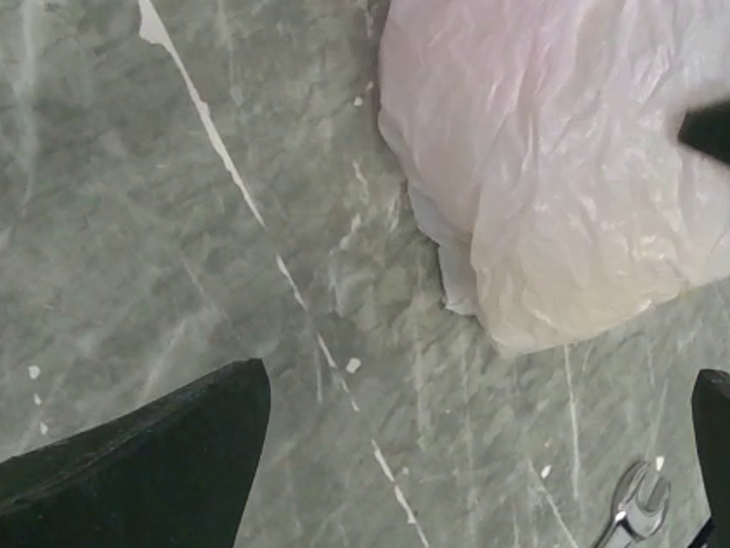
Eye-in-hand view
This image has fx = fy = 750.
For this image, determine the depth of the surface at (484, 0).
~11.2 inches
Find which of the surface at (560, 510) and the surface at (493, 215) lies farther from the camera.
the surface at (560, 510)
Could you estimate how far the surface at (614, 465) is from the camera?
~17.6 inches
